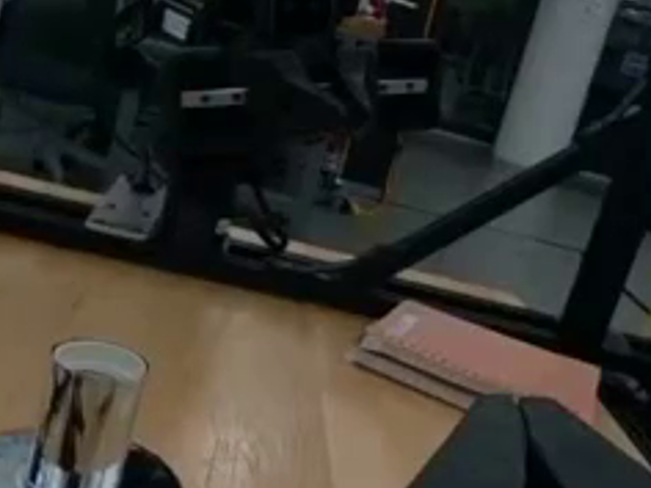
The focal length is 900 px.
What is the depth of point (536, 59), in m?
4.92
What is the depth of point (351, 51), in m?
0.60
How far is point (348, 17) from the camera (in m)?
0.63
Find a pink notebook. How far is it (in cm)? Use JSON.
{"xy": [434, 351], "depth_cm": 66.0}
